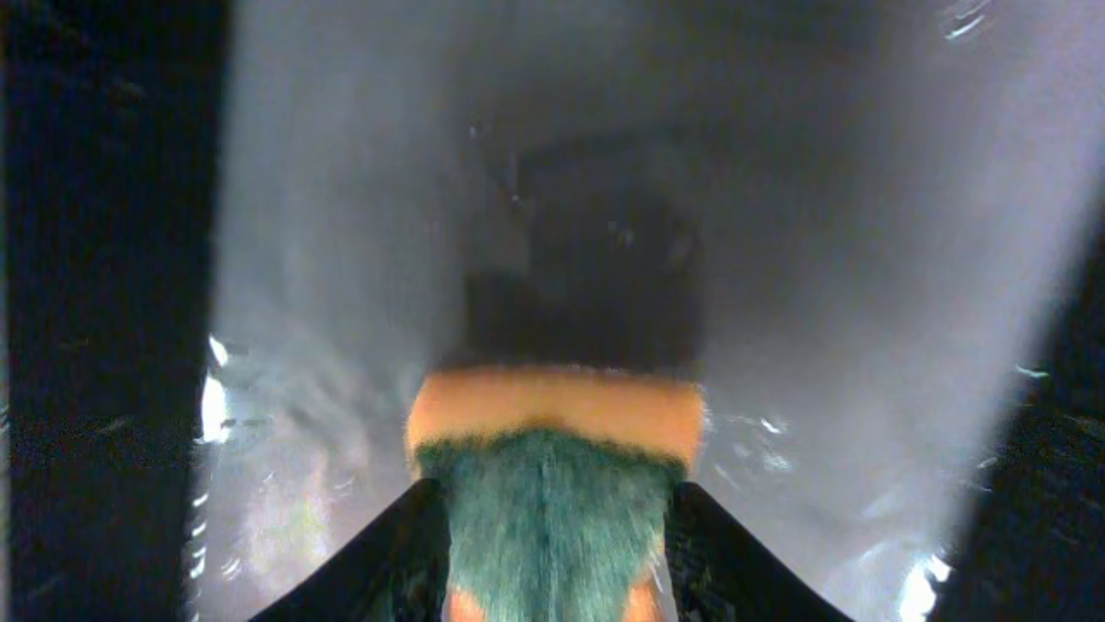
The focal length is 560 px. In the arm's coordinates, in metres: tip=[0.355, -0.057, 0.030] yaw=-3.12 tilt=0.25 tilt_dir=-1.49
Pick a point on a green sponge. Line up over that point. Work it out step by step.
Green sponge: at (558, 498)
Going straight down, the gripper lands at: (551, 479)
Error right in the image ≈ 0.001 m
Error up in the image ≈ -0.004 m
Image right, in the arm's axes = (cos(yaw), sin(yaw)) = (cos(-3.12), sin(-3.12)) = (-1.000, -0.022)
Image up, in the arm's axes = (-sin(yaw), cos(yaw)) = (0.022, -1.000)
Move = error right * image right + error up * image up = 0.001 * (-1.000, -0.022) + (-0.004) * (0.022, -1.000) = (-0.001, 0.004) m
Goal = tip + move = (0.355, -0.057) + (-0.001, 0.004) = (0.354, -0.053) m
Length of the move = sqrt((-0.001)^2 + 0.004^2) = 0.004 m
Already lined up (within 0.02 m)? 0.004 < 0.02, so yes
